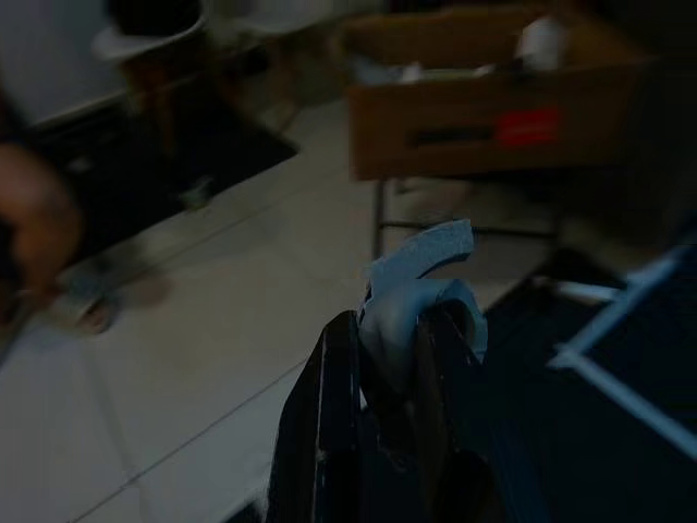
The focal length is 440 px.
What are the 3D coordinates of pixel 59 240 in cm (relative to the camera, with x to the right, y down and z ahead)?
(-60.9, -2.6, 91.9)

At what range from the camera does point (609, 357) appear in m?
0.91

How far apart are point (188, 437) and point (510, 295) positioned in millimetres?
777

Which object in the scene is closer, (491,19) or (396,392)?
(396,392)

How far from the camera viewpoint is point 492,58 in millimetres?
910

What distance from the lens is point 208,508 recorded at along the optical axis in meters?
0.80

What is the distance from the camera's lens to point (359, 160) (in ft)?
2.50

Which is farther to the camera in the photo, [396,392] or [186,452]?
[186,452]

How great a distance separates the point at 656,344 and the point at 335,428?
107.8 cm

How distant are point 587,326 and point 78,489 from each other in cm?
109.5

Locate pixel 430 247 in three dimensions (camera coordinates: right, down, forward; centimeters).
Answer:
(2.0, -0.1, 10.8)

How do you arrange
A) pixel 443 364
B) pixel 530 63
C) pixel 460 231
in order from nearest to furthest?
pixel 443 364, pixel 460 231, pixel 530 63

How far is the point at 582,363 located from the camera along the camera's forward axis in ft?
2.96

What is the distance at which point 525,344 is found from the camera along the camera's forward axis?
3.109 ft

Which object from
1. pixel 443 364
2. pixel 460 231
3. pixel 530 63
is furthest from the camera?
pixel 530 63

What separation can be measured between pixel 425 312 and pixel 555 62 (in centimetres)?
92.2

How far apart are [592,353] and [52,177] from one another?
3.858 feet

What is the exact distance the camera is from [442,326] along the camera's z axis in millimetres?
83

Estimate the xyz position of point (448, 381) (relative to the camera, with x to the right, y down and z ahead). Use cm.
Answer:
(1.6, 2.1, 7.3)

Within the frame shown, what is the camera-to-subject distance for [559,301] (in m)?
1.02

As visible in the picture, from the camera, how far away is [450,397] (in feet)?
0.23

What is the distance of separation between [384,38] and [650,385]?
0.86m

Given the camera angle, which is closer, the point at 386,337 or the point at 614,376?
the point at 386,337
